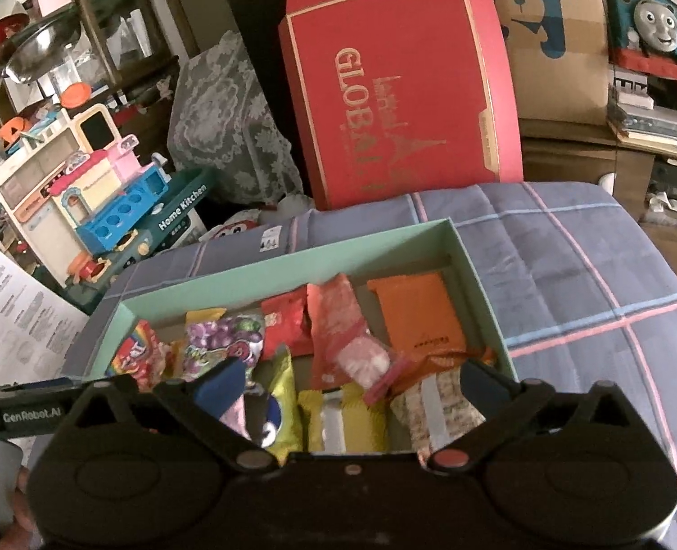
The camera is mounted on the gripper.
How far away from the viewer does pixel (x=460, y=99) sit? Approx. 40.2cm.
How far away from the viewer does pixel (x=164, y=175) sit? Approx. 89.7cm.
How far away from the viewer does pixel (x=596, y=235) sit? Approx. 28.6cm.
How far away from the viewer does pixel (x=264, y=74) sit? Approx. 65.5cm.
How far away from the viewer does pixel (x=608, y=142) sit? Approx. 38.9cm.
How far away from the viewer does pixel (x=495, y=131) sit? Approx. 40.8cm.
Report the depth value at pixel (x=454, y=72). Approx. 38.6cm.
